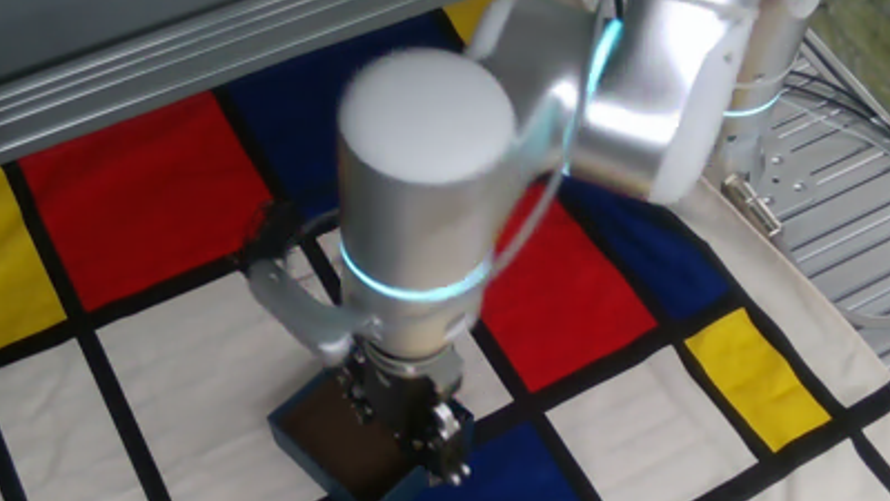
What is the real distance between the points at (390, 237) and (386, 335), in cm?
10.6
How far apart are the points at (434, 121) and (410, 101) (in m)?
0.016
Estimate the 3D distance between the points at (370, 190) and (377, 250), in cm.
4.9
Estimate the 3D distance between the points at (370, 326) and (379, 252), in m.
0.087
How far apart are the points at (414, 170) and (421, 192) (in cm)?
1.7
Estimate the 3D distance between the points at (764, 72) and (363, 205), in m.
0.610
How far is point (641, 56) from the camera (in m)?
0.607
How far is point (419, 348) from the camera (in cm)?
67.7
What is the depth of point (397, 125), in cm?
51.0
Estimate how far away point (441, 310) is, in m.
0.646
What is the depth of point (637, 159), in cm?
62.4
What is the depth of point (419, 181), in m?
0.534
